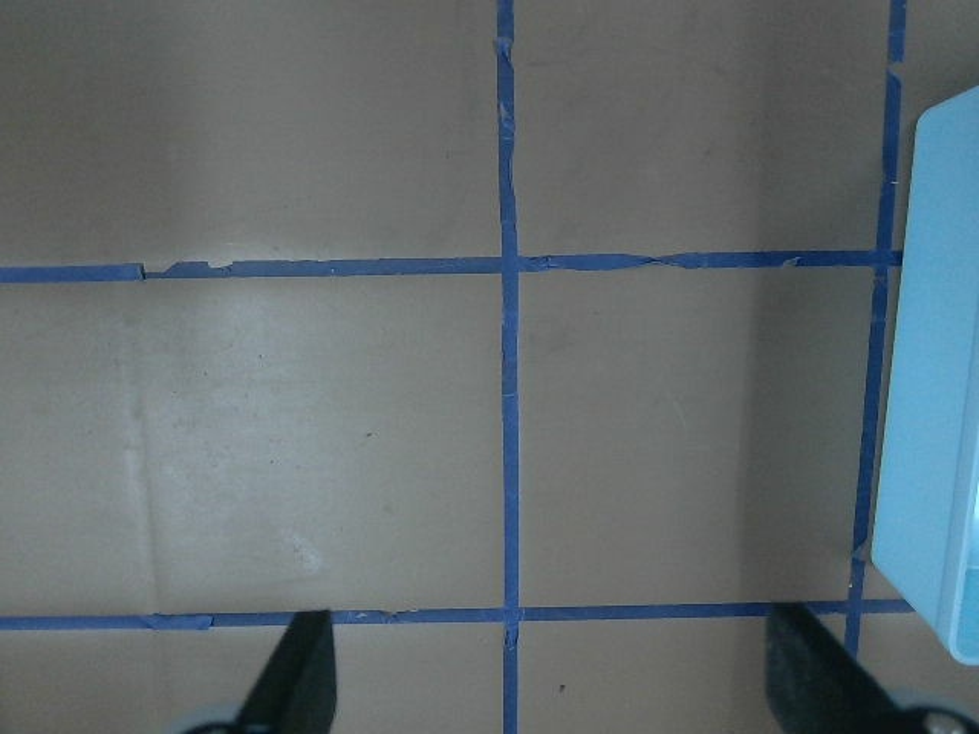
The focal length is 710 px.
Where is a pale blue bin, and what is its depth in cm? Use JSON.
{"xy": [926, 526], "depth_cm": 42.0}
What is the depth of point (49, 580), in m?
0.48
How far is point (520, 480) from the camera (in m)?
0.47
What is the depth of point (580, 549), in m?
0.48
